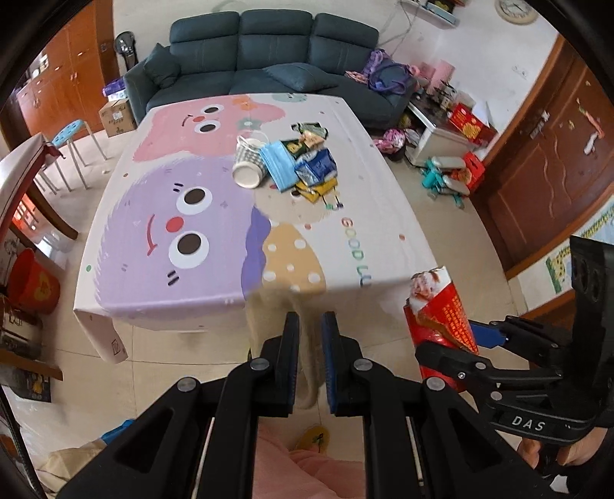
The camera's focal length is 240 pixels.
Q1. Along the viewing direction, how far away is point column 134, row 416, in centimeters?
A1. The depth is 62.5 centimeters.

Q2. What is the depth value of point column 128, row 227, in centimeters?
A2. Its depth is about 32.6 centimeters.

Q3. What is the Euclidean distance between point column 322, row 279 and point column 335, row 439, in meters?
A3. 0.798 meters

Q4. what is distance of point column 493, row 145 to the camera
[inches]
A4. The camera is 49.1 inches from point column 493, row 145.

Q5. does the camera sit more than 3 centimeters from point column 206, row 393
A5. Yes.

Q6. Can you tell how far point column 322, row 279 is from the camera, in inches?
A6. The camera is 13.3 inches from point column 322, row 279.

